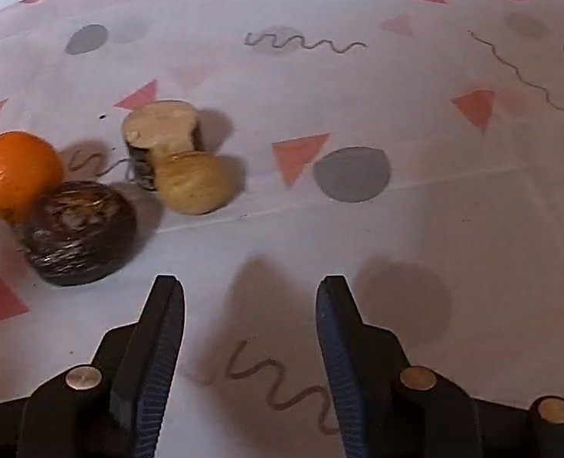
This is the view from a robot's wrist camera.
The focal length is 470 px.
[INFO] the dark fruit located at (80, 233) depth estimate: 0.154 m
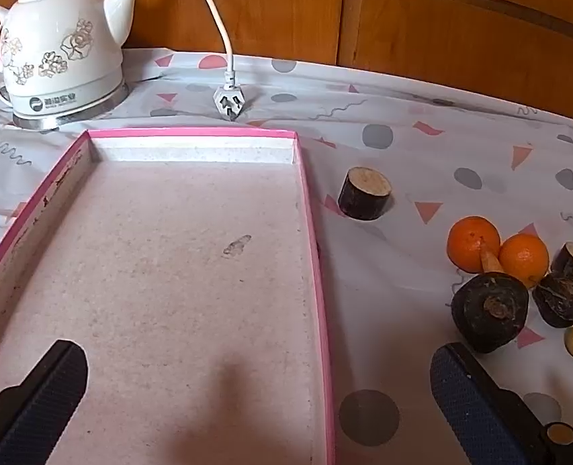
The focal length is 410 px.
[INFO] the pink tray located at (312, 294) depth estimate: 0.217 m
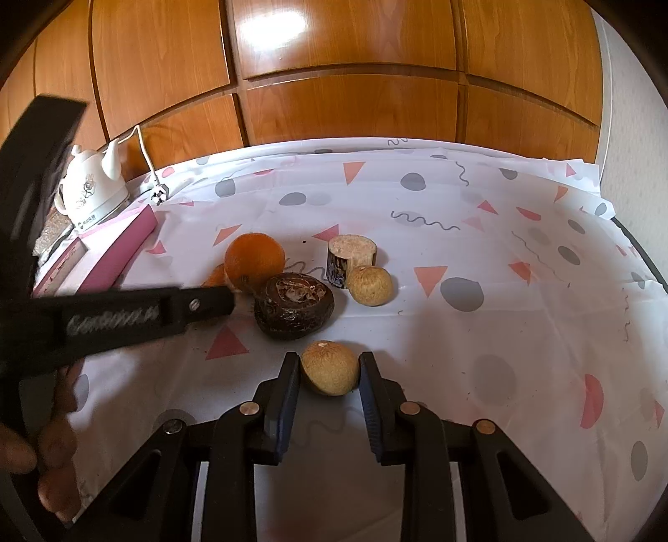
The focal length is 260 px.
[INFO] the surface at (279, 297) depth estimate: 0.138 m
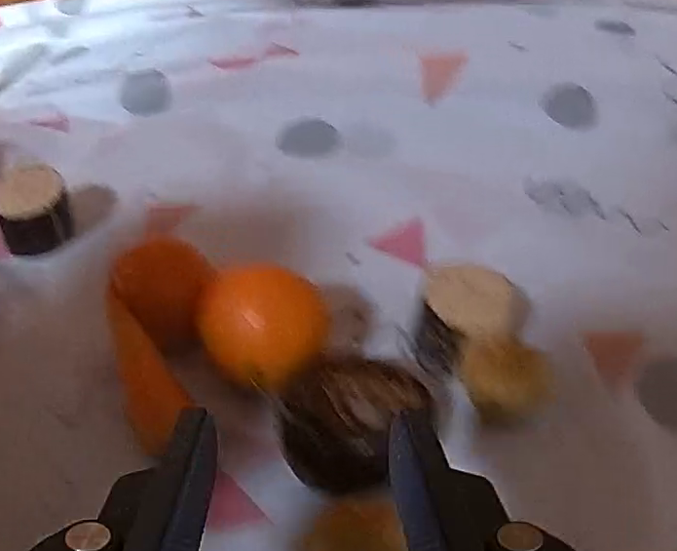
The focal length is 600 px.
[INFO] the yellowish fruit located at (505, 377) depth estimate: 0.169 m
